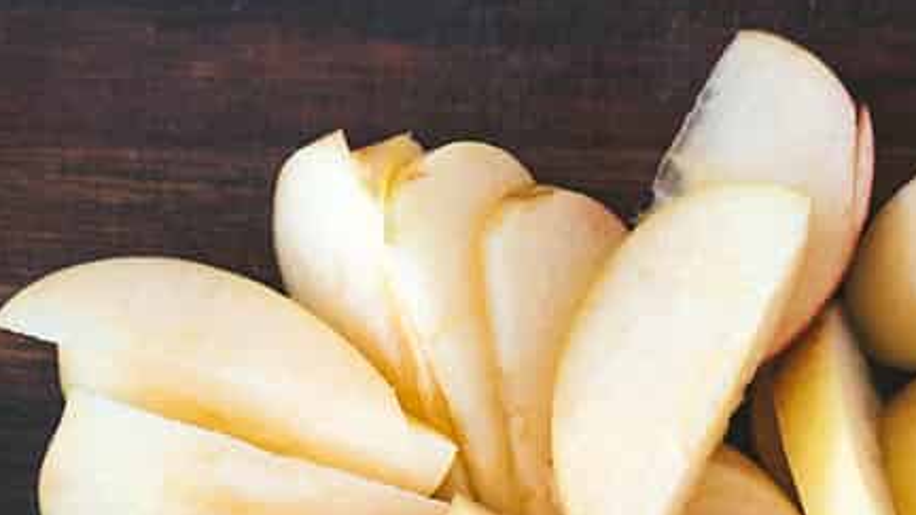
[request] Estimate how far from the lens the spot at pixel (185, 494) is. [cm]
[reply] around 49.6 cm
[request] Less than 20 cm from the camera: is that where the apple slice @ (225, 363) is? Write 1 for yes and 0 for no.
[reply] 0
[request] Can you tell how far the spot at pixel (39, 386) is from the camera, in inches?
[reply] around 20.1 in
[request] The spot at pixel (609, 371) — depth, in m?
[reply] around 0.488 m
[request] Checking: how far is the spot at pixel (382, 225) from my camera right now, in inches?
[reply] around 19.4 in
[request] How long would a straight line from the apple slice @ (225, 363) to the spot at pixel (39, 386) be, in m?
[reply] around 0.026 m
